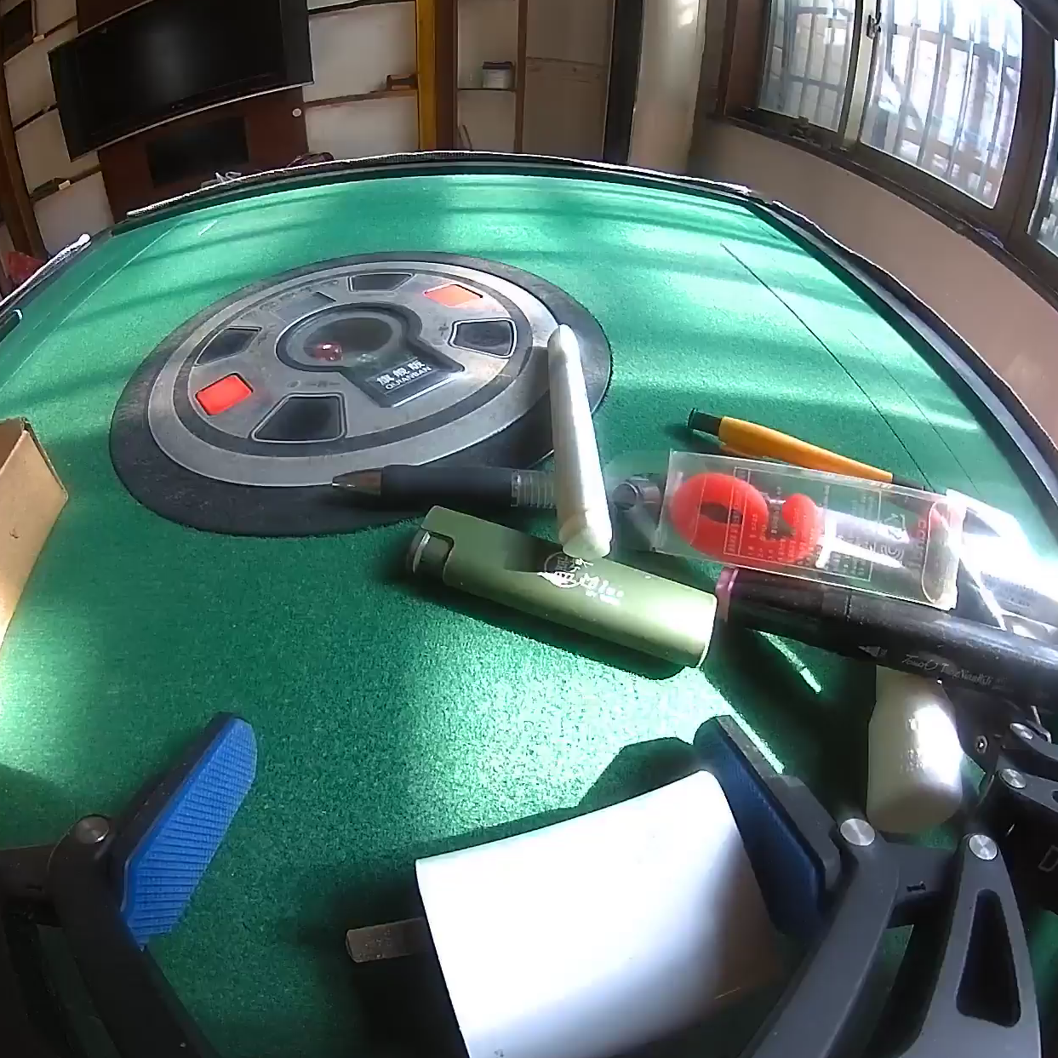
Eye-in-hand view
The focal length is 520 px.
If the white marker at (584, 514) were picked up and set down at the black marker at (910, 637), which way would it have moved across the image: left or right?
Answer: right
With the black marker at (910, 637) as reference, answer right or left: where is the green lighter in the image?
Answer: left
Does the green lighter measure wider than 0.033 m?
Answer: no
